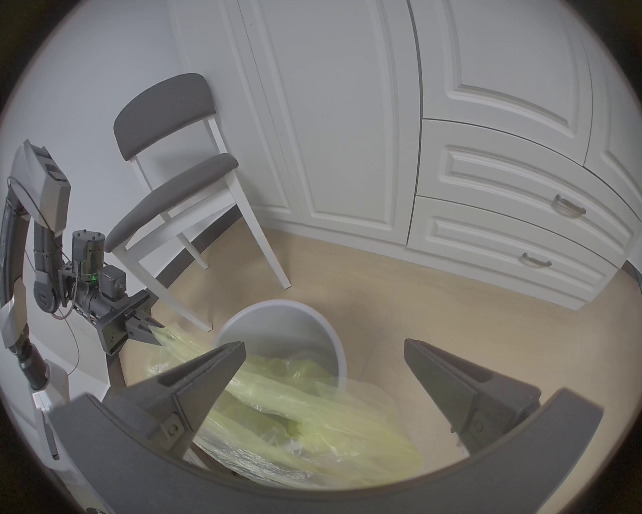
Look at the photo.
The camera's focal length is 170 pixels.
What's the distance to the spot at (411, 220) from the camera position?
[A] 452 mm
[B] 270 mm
A
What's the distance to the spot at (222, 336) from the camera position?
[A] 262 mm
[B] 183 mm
A
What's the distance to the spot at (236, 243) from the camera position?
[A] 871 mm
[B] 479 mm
A
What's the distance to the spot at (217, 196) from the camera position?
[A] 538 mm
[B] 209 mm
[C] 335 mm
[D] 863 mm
C
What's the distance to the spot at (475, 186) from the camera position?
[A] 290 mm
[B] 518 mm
A
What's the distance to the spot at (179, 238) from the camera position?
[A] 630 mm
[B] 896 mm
A
